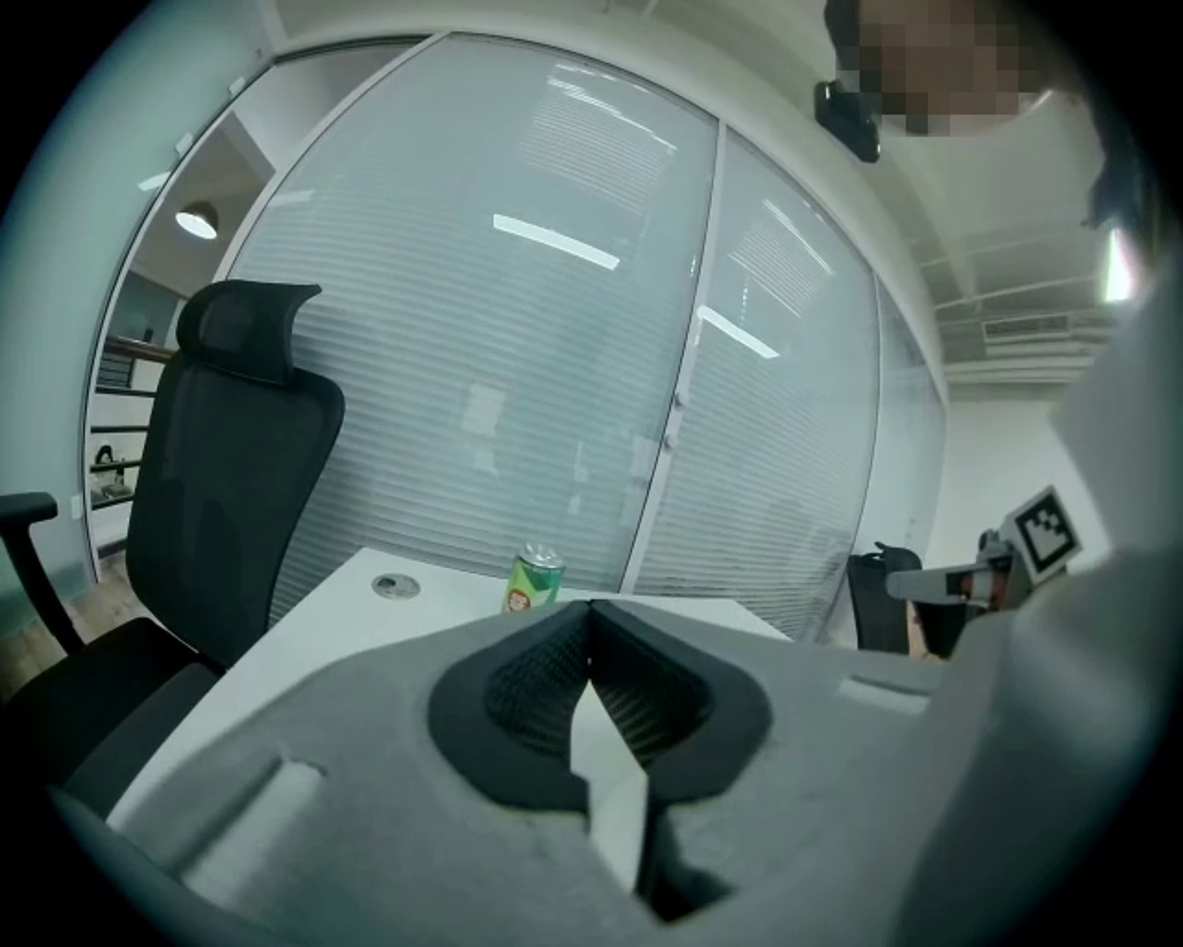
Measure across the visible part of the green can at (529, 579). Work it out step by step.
Actual size ≈ 5.8 cm
Edges: (511, 575), (558, 586)
Apparent size = √((558 − 511)² + (586 − 575)²) = 48 px
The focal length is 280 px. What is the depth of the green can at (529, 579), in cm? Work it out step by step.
Depth = focal length × actual size / apparent size = 280 × 5.8 / 48 = 33.8 cm
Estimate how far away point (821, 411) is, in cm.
76.4
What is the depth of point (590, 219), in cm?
48.9
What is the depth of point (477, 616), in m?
0.332
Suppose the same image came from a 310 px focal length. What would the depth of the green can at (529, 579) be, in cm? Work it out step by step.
Depth = focal length × actual size / apparent size = 310 × 5.8 / 48 = 37.5 cm
